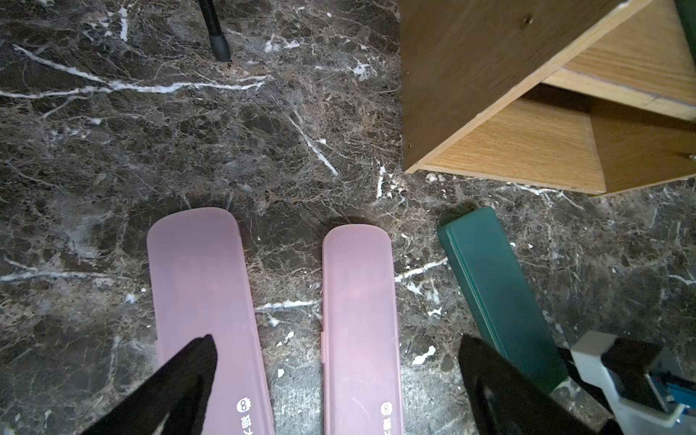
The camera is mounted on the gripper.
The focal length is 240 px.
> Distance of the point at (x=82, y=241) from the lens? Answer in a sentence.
Judging by eye, the point at (x=82, y=241) is 21.4 cm from the camera.
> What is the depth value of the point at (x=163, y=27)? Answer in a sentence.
From the lens, the point at (x=163, y=27) is about 27.1 cm away.
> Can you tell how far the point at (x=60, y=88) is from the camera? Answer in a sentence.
Looking through the camera, the point at (x=60, y=88) is about 23.4 cm away.
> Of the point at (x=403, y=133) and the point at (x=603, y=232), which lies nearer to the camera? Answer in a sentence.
From the camera's viewpoint, the closer of the point at (x=403, y=133) and the point at (x=603, y=232) is the point at (x=403, y=133).
